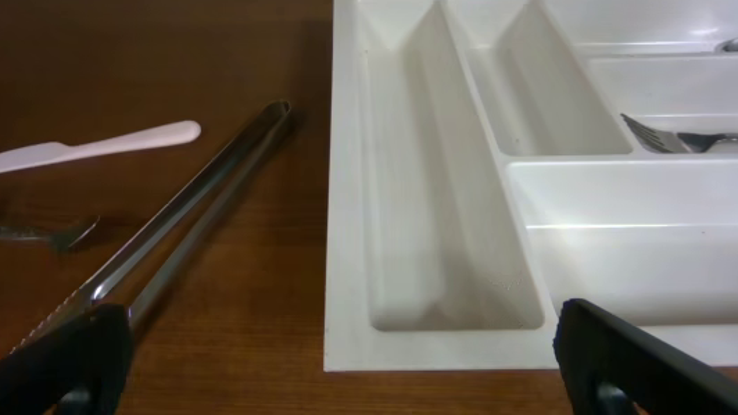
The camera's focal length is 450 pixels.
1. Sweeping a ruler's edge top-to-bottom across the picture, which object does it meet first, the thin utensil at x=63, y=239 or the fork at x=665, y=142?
the fork
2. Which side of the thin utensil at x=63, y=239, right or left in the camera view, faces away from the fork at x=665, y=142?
left
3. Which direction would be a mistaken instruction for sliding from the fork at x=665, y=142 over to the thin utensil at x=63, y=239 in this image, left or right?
right
